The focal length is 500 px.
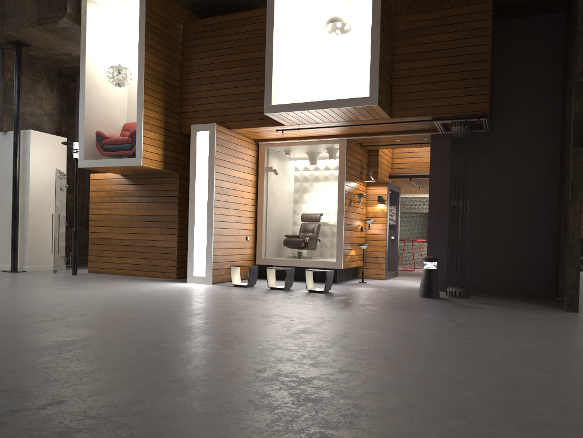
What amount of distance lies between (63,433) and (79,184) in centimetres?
1246

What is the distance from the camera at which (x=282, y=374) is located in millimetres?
3495

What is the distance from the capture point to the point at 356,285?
1034 cm

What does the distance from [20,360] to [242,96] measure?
736 cm

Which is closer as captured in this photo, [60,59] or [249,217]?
[249,217]

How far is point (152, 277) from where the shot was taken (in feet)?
35.5

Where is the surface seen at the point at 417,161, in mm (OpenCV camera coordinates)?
(3215, -2126, 12914)

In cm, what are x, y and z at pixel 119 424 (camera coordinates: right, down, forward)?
(-86, 90, 251)

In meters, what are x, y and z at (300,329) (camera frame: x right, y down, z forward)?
(0.10, 0.88, 5.25)

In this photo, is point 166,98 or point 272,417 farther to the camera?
point 166,98

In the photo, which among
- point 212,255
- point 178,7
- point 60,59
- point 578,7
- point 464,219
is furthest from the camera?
point 60,59

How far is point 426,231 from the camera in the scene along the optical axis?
65.6 ft

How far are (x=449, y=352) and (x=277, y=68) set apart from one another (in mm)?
6222

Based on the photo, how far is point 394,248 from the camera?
1303cm

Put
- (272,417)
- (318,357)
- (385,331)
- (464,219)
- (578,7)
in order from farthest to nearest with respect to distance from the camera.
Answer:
1. (464,219)
2. (578,7)
3. (385,331)
4. (318,357)
5. (272,417)

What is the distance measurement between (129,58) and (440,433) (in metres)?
10.9

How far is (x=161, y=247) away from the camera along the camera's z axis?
1074cm

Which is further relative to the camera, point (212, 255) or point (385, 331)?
point (212, 255)

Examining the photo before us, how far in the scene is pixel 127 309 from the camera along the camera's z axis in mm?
6228

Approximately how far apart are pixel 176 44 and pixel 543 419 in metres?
9.86

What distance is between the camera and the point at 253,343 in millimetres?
4511

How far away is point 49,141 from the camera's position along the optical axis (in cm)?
1184

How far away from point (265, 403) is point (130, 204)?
9.04m
